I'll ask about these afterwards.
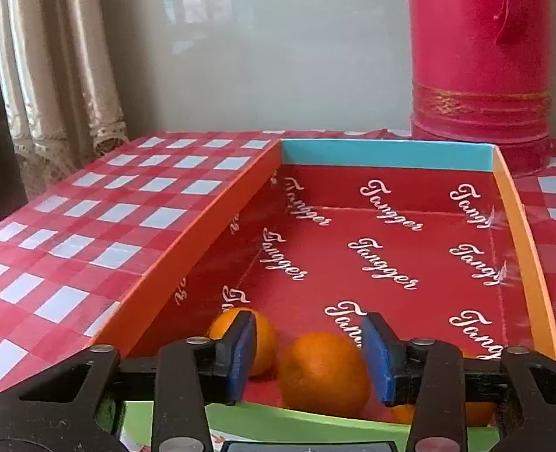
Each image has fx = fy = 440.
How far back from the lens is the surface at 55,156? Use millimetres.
603 mm
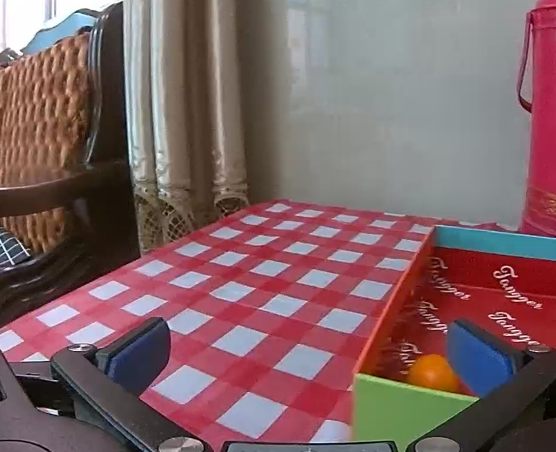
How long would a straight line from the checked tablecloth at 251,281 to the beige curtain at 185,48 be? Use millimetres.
430 mm
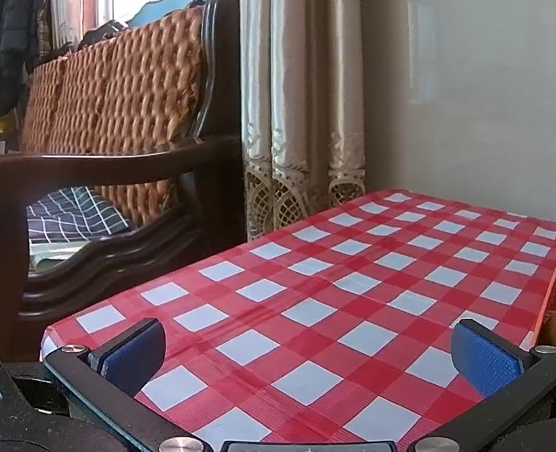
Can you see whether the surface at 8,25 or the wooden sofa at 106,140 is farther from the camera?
The surface at 8,25
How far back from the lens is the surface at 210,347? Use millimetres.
296 mm
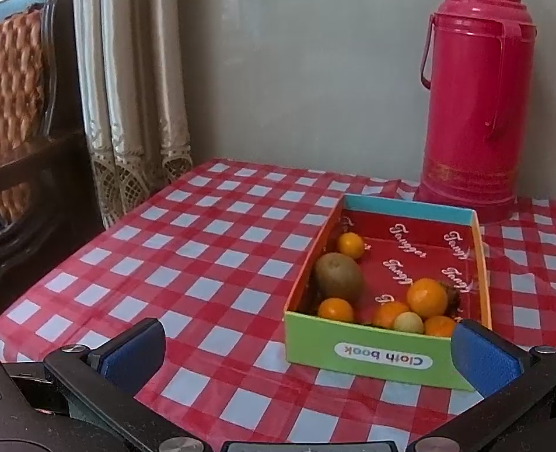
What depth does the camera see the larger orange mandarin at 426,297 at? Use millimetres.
368 mm
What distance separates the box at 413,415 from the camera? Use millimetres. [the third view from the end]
182 mm
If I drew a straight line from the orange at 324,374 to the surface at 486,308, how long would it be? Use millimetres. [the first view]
126 mm
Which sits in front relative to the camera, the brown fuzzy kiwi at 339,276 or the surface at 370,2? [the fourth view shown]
The brown fuzzy kiwi at 339,276
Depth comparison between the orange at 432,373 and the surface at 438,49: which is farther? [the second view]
The surface at 438,49
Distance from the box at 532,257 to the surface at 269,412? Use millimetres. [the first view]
125 mm
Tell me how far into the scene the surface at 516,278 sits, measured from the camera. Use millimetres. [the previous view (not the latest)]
368 mm
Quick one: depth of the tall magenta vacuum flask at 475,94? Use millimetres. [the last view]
494 mm
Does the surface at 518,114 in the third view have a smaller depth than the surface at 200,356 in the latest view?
No
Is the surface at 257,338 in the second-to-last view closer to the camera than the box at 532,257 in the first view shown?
No
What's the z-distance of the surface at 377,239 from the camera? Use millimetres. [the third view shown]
476 mm
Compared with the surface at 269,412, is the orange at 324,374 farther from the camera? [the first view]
Yes
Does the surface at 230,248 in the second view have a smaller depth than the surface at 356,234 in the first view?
No
